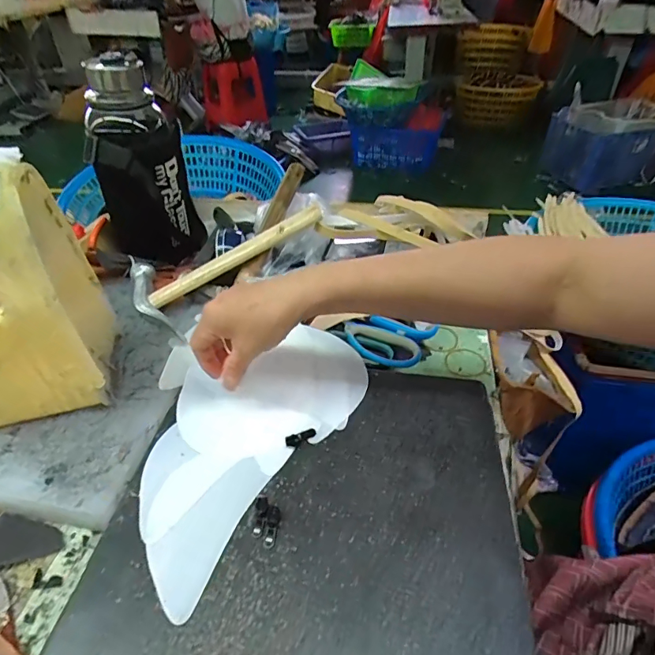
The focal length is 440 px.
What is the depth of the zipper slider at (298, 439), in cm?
39.0
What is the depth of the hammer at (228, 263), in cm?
51.6
